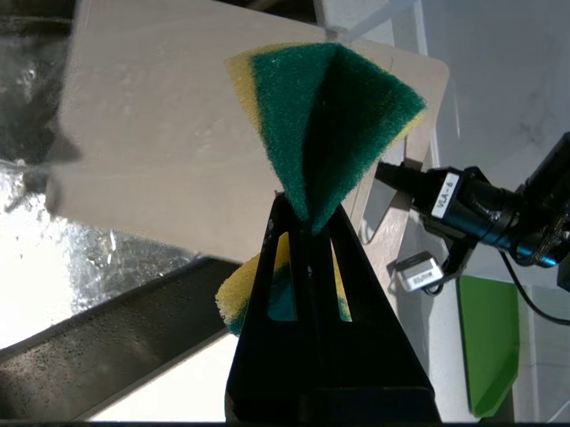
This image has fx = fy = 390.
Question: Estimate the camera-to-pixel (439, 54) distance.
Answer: Depth: 63.4 centimetres.

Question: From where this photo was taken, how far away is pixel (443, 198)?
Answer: Depth: 35.8 centimetres.

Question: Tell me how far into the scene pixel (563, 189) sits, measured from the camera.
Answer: 34.4 centimetres.

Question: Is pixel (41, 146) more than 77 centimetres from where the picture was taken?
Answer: No.

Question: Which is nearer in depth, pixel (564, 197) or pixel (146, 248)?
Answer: I'd say pixel (564, 197).

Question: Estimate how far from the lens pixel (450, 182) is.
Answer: Maybe 35.7 centimetres.

